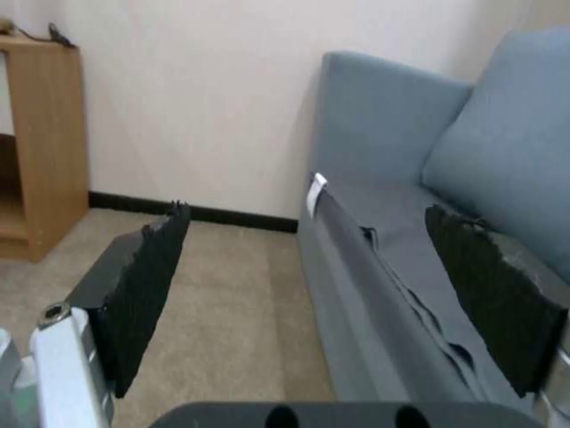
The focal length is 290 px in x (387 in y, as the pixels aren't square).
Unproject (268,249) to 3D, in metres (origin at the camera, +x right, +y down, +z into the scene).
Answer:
(-0.070, 0.104, 1.142)

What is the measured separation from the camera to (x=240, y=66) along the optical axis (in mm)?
1072

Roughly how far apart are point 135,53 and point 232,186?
0.494 m

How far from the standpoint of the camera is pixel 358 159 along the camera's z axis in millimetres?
1060

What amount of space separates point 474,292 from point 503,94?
965mm

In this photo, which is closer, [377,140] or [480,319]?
[480,319]

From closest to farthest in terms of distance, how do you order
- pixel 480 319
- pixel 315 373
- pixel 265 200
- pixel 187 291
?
pixel 480 319
pixel 315 373
pixel 187 291
pixel 265 200

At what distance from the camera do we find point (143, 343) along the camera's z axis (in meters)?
0.083

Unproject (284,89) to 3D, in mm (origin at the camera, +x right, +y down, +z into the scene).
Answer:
(-7, -364, 1119)

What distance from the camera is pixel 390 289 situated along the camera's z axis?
1.584 feet

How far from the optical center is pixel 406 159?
1.076 meters

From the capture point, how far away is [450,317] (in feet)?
1.287

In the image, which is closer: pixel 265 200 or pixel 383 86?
pixel 383 86

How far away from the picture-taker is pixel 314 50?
1.095 metres

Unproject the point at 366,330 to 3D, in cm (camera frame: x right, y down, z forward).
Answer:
(14.8, 16.0, 53.0)

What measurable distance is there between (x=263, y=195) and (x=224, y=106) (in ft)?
1.021

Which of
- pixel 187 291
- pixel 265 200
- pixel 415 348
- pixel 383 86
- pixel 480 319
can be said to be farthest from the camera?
pixel 265 200

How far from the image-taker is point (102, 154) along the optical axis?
3.547 ft

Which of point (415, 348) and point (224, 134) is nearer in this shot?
point (415, 348)

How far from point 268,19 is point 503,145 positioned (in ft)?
2.625

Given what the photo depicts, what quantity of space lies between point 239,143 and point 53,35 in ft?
2.137

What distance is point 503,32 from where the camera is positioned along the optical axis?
3.828 feet

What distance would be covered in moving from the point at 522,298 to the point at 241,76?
1106 mm
